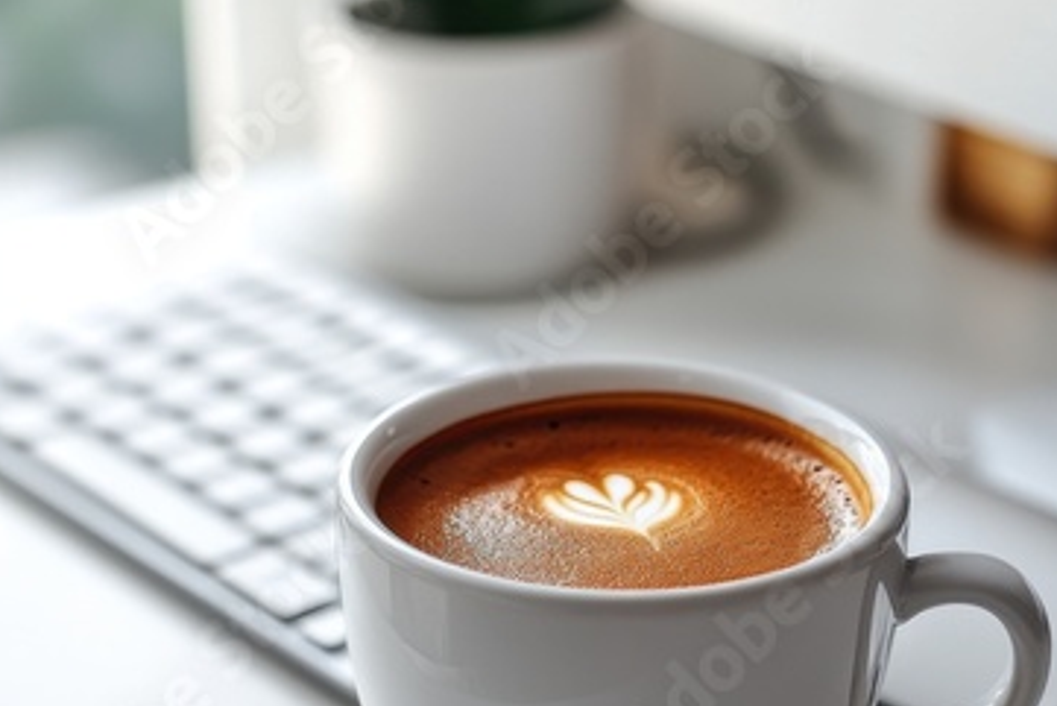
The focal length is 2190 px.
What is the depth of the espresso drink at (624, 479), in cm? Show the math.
Edge pixels: (377, 491), (869, 491)
Actual span ≈ 10.0 cm
Span in pixels = 869 - 377 = 492 px
Depth = focal length · actual span / span in pixels = 2190 · 10.0 / 492 = 44.5 cm
